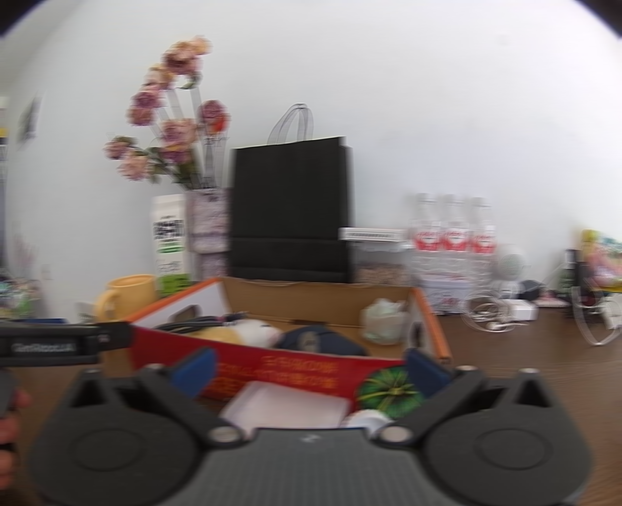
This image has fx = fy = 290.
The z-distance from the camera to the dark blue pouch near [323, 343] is 0.295 m.
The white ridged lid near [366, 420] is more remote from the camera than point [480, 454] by 0.145 m.
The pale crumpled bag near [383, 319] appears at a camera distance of 0.369 m.
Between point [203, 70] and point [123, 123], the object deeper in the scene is point [123, 123].
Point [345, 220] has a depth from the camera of 0.544 m.
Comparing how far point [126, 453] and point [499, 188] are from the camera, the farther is point [499, 188].
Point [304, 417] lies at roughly 0.191 m from the camera.
